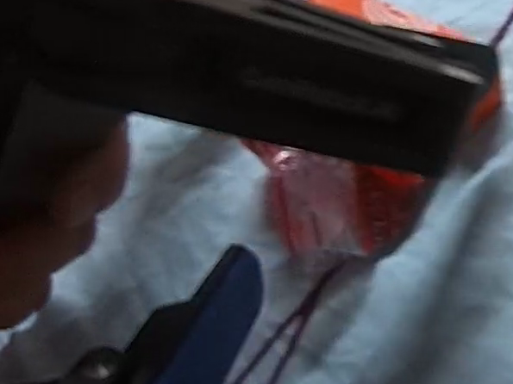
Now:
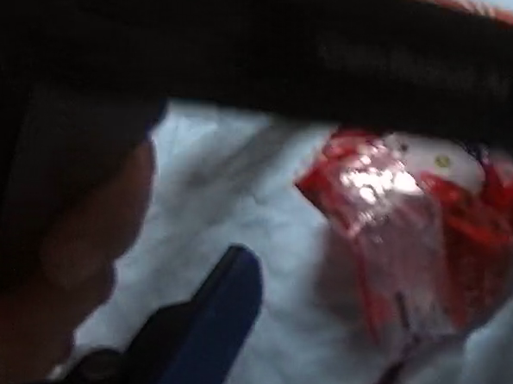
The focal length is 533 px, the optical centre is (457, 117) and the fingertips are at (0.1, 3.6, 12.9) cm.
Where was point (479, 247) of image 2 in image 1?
[387, 184]
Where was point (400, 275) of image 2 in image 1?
[313, 200]
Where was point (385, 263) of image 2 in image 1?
[303, 194]
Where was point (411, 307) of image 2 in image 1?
[324, 228]
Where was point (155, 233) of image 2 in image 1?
[128, 192]
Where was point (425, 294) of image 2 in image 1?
[336, 220]
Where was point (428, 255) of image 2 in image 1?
[339, 185]
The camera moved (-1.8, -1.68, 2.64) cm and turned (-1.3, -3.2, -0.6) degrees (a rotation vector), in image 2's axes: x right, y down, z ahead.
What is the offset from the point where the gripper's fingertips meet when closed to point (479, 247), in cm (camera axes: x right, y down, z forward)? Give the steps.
Match in image 1: (387, 184)
Lens distortion: small
Without the rotation = (387, 184) rotated by (1.3, 3.2, 0.6) degrees = (417, 171)
Shift in y = 171 - 247 = -76 px
Pixels from centre = 171 - 117 = 54 px
Depth = (focal length · move down - pixels from centre · move ahead) / shift = (533 · (-1.68) - 54 · 2.64) / (-76) = (-895.44 - 142.56) / (-76) = -1038 / (-76) = 13.7 cm
Right of the camera = (x - centre x) · depth / focal length = (479 - 457) · 13.7 / 533 = 0.6 cm
Down from the camera = (y - centre y) · depth / focal length = (247 - 117) · 13.7 / 533 = 3.3 cm
Offset = (right, down, depth) - fingertips = (0.6, 3.3, 13.7) - (0.1, 3.6, 12.9) = (0.5, -0.3, 0.8) cm
Would closing now pinch that exact spot? maybe
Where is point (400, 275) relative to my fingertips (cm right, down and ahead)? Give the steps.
Match in image 1: (313, 200)
Lens distortion: small
Without the rotation = (313, 200) rotated by (1.3, 3.2, 0.6) degrees = (344, 185)
Shift in y = 185 - 275 = -90 px
Pixels from centre = 185 - 117 = 68 px
Depth = (focal length · move down - pixels from centre · move ahead) / shift = (533 · (-1.68) - 68 · 2.64) / (-90) = (-895.44 - 179.52) / (-90) = -1074.96 / (-90) = 11.9 cm
Right of the camera = (x - centre x) · depth / focal length = (400 - 457) · 11.9 / 533 = -1.3 cm
Down from the camera = (y - centre y) · depth / focal length = (275 - 117) · 11.9 / 533 = 3.5 cm
Offset = (right, down, depth) - fingertips = (-1.3, 3.5, 11.9) - (0.1, 3.6, 12.9) = (-1.4, -0.1, -1.0) cm
Would closing now pinch that exact spot? yes
